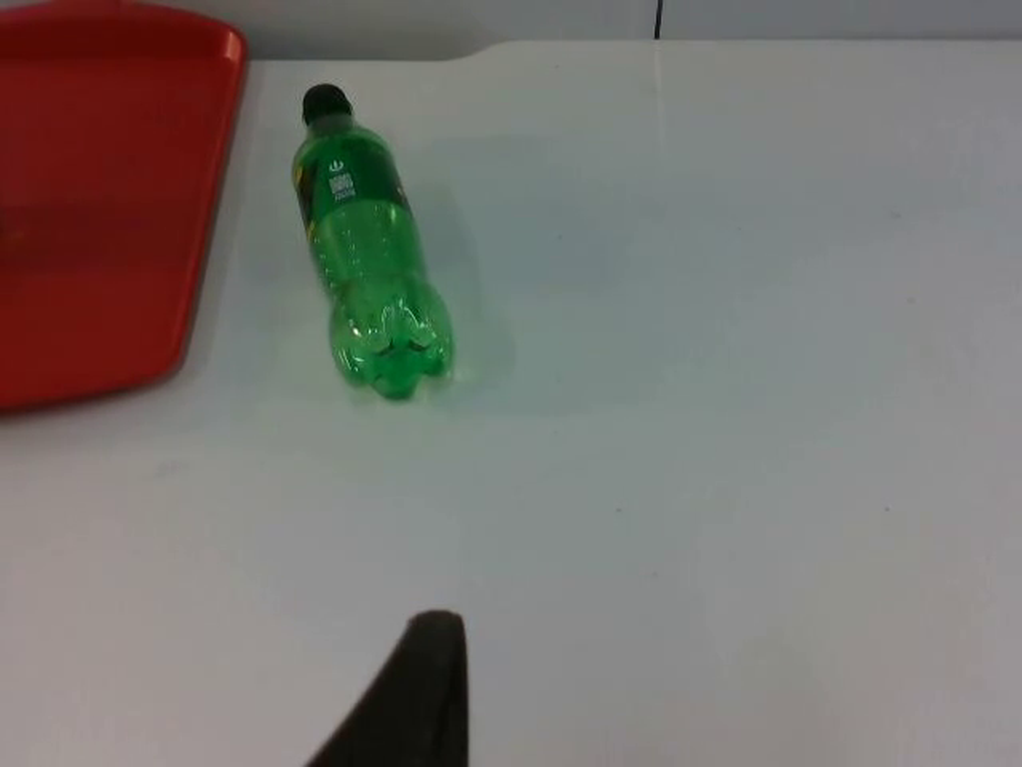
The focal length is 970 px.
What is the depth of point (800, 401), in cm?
50.0
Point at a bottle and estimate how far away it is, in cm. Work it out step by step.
Location: (392, 339)
Edges: (314, 257), (414, 223)
Size in pixels = sqrt((414 - 314)^2 + (257 - 223)^2) = 106 px
Real size ≈ 5.6 cm
Depth = focal length * real size / size in pixels = 970 * 5.6 / 106 = 51.2 cm
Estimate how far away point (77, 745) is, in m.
0.392
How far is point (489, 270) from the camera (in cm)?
56.6
